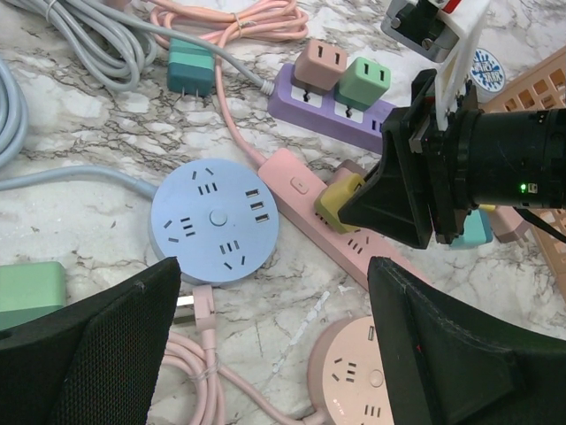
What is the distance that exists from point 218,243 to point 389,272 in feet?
0.700

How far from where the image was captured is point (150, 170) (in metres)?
0.344

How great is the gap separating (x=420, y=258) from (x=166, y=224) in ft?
0.904

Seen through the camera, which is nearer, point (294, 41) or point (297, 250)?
point (297, 250)

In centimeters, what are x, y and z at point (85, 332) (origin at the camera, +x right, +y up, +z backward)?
(-4.1, -2.5, -8.0)

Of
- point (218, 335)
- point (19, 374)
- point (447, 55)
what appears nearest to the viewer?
point (19, 374)

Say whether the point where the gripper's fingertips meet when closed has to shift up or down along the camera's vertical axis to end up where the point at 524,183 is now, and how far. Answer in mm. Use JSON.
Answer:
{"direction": "up", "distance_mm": 36}

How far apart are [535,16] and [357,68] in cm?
52.3

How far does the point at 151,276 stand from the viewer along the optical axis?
0.119m

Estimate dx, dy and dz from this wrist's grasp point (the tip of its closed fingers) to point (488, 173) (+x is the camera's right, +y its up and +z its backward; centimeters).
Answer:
(12.1, 4.2, -6.6)

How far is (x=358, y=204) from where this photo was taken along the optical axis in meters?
0.296

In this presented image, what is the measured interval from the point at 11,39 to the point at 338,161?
32.0cm

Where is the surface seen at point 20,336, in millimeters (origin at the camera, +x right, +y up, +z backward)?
(-50, -24, -74)

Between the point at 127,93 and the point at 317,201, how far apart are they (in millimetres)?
202

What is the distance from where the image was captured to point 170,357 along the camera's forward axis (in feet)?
0.960

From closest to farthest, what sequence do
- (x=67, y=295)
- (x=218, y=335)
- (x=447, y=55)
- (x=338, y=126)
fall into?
(x=447, y=55)
(x=67, y=295)
(x=218, y=335)
(x=338, y=126)

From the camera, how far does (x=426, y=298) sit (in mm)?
98

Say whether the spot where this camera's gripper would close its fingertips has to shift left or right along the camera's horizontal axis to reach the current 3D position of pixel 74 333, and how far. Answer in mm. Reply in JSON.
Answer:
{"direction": "left", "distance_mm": 38}

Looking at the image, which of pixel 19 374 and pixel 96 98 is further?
pixel 96 98

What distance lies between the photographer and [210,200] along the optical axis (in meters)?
0.325

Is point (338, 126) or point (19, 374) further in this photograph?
point (338, 126)

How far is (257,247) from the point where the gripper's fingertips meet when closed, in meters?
0.180

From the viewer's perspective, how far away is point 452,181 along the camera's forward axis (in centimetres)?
22.5

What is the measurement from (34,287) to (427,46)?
0.291 m

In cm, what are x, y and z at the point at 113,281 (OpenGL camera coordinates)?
(-13.5, -5.5, -30.8)

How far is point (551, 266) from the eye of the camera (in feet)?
1.611

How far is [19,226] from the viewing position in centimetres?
29.5
